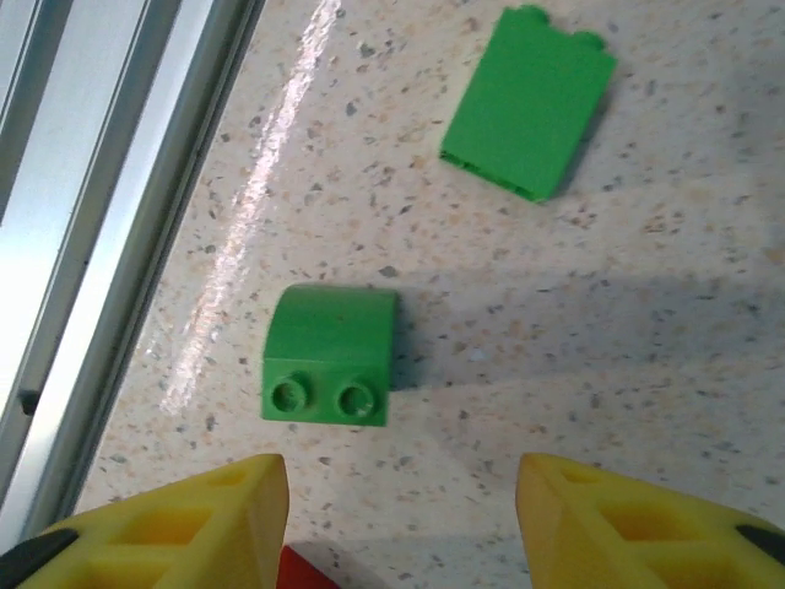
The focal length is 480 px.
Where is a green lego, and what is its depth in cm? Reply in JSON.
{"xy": [541, 79], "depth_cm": 12.0}
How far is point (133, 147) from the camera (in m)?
0.14
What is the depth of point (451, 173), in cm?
13.8
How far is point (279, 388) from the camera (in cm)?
11.6
